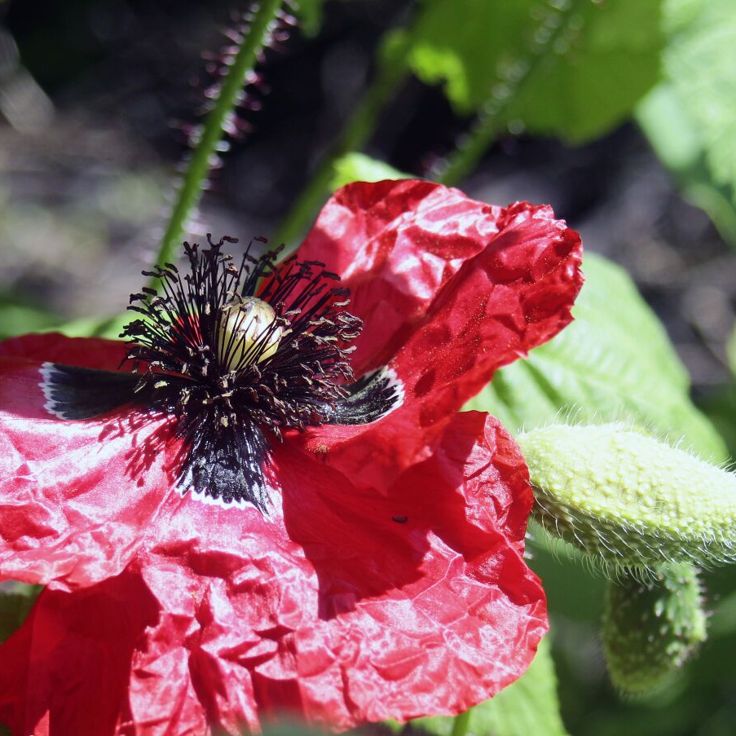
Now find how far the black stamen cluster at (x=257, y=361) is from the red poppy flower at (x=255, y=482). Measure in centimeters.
about 2.0 centimeters
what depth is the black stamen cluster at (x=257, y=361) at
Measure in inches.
about 8.5 inches
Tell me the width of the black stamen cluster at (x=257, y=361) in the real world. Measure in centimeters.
about 2.5 centimeters
